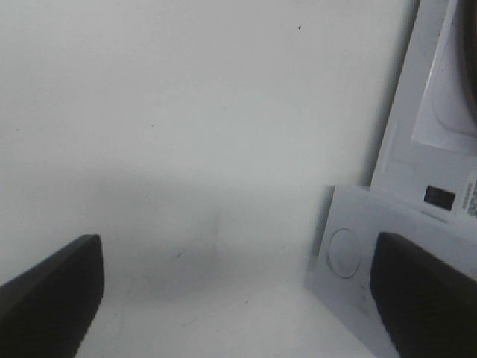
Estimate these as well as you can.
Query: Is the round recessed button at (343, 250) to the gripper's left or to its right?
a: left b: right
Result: b
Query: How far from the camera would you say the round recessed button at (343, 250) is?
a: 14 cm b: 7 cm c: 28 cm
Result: c
